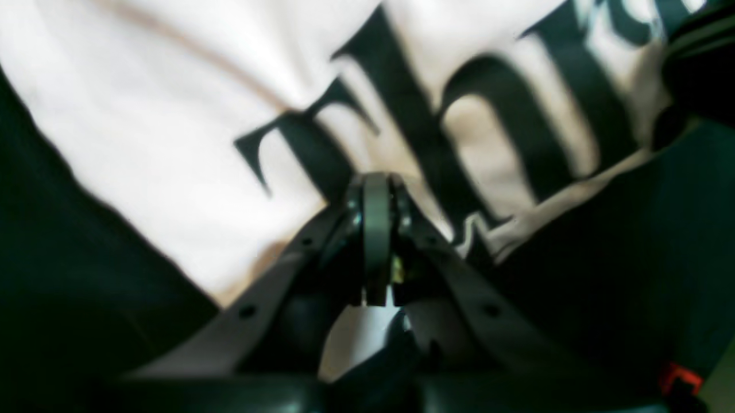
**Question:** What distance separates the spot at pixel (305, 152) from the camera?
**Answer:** About 12.5 cm.

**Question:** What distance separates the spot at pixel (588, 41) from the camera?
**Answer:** About 12.4 cm.

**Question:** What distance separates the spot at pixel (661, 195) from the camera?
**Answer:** About 14.8 cm.

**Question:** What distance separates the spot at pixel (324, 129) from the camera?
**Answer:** About 12.4 cm.

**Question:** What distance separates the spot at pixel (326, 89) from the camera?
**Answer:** About 12.0 cm.

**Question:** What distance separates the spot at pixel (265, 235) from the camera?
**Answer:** About 12.6 cm.

